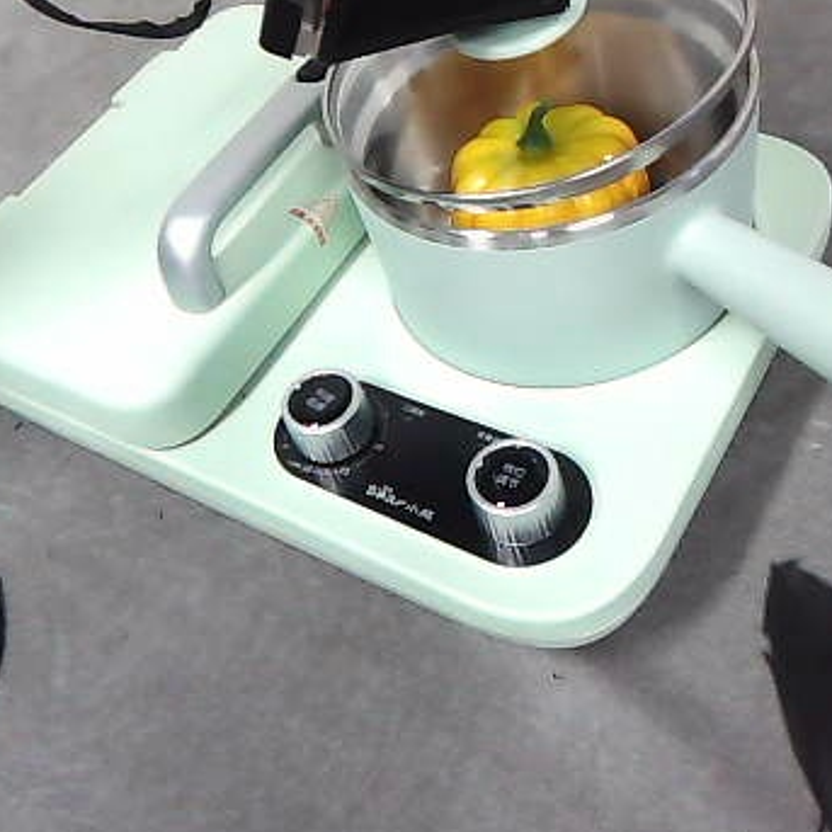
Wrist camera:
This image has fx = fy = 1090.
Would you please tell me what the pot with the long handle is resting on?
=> The pot is on the right side of the pale green appliance, behind the knobs.
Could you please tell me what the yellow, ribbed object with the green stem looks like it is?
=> A small yellow pumpkin or squash
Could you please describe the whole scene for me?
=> A pale mint-green cooking appliance with two silver-rimmed knobs on a black panel stands on a grey surface. A pot of a similar colour, holding a yellow pumpkin-like item, sits on its right side, and a closed cover with a silver handle is on the left. Dark parts, probably of a gripper, show at the edges of the view.
Which side of the fingers is the point @ x=556, y=309 on, and how far over? Reply in plain English.
=> It's 6.2 cm right.
How far forward, along the gripper's axis, is the point @ x=556, y=309 from the tips of the jaws? Reply in plain English.
=> 26.2 cm in the pointing direction.
